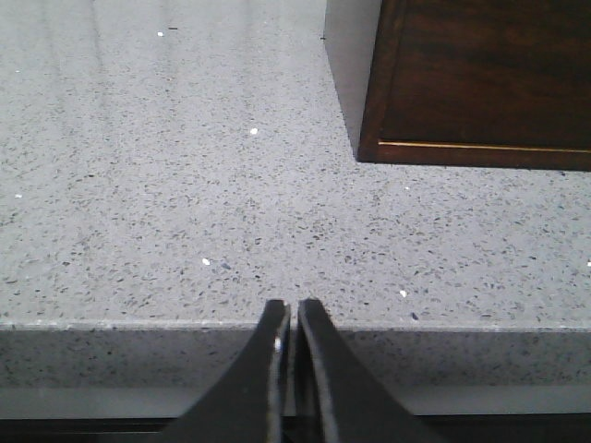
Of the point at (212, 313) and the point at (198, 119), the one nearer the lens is the point at (212, 313).
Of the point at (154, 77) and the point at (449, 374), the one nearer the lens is the point at (449, 374).
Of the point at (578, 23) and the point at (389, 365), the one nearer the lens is the point at (389, 365).
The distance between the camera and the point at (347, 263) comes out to 204 millimetres.
